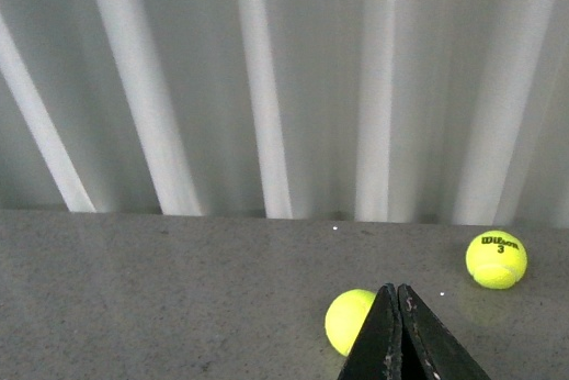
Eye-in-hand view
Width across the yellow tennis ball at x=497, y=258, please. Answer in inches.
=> Just about 2.7 inches.
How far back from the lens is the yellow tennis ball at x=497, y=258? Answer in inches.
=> Maybe 19.7 inches.
